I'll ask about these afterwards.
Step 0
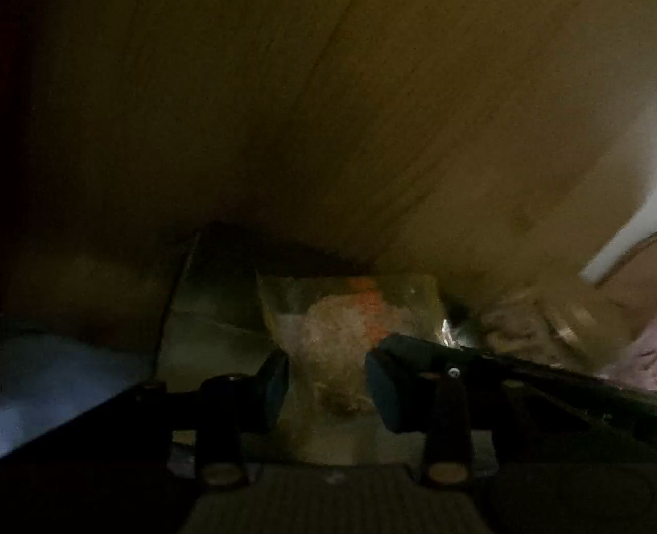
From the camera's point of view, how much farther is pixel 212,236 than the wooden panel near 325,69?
0.055 meters
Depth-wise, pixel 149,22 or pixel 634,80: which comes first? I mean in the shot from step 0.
pixel 149,22
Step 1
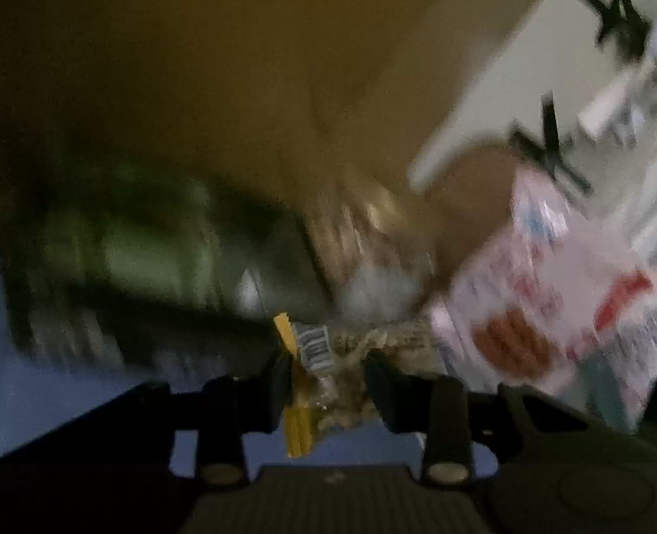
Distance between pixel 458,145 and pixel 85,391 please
0.358 meters
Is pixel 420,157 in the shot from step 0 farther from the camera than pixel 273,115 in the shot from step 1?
no
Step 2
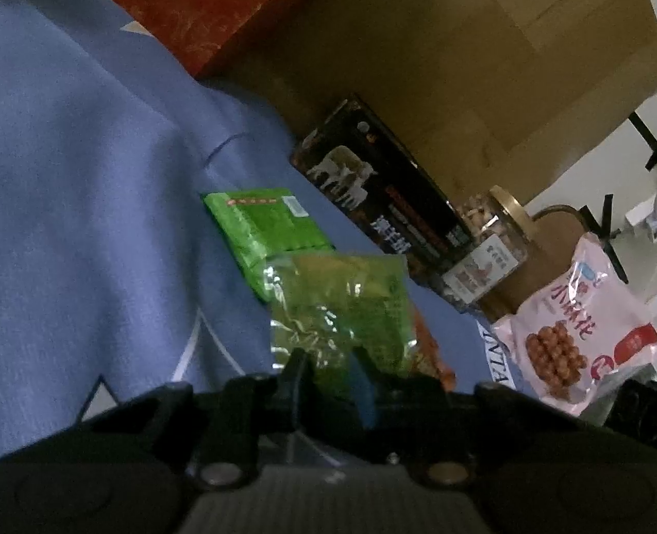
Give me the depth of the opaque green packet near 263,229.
0.196 meters
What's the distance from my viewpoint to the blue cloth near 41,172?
0.123 meters
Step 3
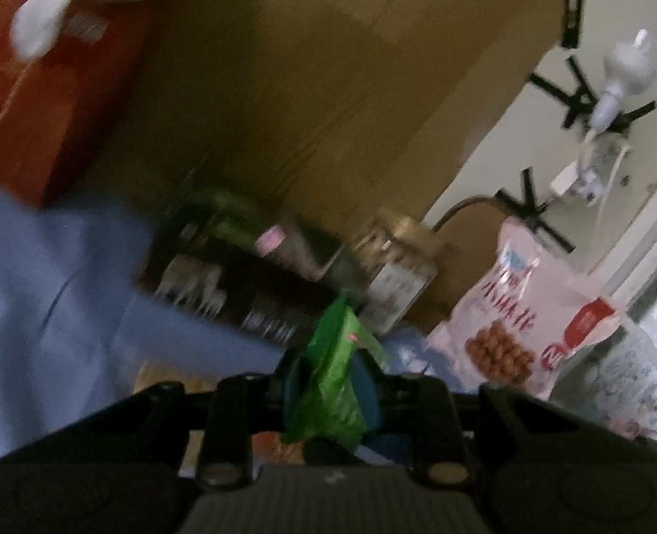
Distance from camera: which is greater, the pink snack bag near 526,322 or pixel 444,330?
pixel 444,330
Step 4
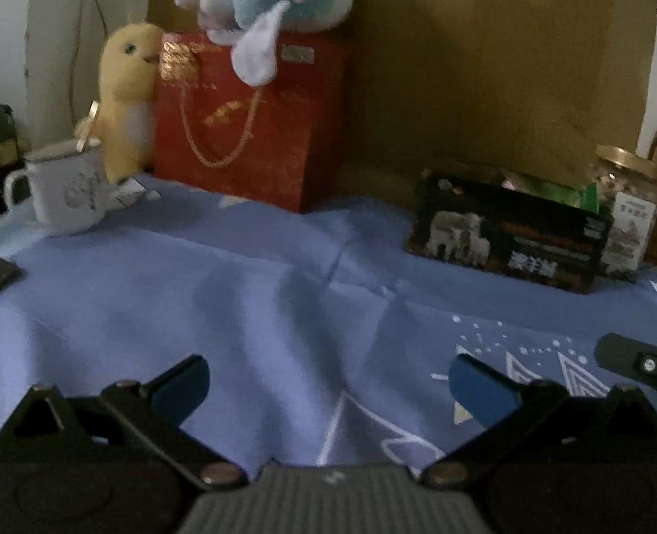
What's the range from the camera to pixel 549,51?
0.357 meters
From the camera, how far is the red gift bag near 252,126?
0.386 meters
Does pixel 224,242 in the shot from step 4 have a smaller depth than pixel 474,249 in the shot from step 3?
yes
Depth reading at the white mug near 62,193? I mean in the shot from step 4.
0.301 meters
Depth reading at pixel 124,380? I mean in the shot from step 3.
0.223 meters
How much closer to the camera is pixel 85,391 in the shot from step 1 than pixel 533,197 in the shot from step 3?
0.318 meters
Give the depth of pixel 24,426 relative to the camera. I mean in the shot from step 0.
0.142 meters
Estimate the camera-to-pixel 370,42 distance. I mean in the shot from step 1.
0.234 meters
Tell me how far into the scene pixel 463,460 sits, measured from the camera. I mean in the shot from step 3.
0.061 meters
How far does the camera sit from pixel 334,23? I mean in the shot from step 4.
0.360 meters
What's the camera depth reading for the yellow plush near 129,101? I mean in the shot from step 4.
0.407 meters
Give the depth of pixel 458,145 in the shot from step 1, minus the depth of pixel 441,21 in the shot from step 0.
0.205 meters
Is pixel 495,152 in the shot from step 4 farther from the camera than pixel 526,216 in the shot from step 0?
yes
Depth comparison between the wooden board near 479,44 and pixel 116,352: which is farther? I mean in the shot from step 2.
the wooden board near 479,44
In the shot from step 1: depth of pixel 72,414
0.176 meters
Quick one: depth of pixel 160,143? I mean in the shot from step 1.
0.244 meters
